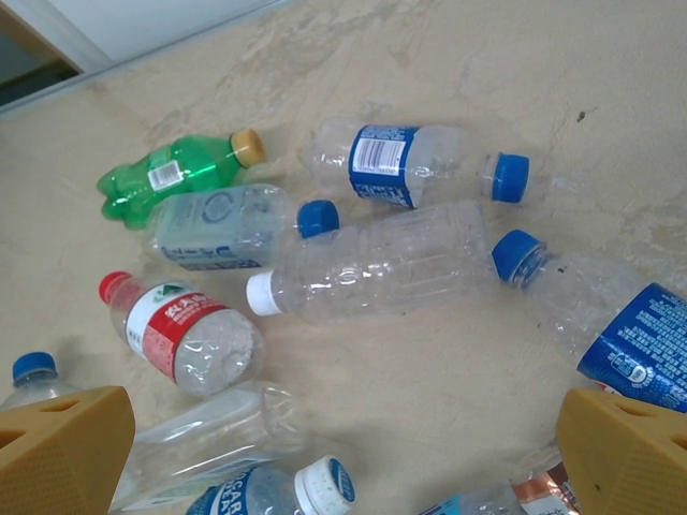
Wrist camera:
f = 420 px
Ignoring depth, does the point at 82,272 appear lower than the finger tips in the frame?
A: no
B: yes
A: no
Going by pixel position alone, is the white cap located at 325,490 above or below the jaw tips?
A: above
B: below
B: below
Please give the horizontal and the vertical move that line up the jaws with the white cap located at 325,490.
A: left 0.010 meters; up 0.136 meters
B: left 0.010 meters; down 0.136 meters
B: left 0.010 meters; down 0.136 meters
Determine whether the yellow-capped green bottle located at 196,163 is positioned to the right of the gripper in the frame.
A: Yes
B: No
B: No
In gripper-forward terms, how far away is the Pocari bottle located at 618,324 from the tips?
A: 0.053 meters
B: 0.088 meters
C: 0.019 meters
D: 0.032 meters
B: 0.088 meters
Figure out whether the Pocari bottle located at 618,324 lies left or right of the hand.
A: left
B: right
B: right
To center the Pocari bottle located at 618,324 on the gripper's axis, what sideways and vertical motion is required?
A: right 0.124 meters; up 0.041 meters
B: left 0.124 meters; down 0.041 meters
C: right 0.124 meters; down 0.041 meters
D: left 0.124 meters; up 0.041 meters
C: right 0.124 meters; down 0.041 meters
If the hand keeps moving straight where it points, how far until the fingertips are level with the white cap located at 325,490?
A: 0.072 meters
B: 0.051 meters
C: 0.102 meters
A: 0.072 meters
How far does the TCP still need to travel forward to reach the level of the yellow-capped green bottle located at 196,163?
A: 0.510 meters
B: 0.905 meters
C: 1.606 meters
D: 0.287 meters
D: 0.287 meters
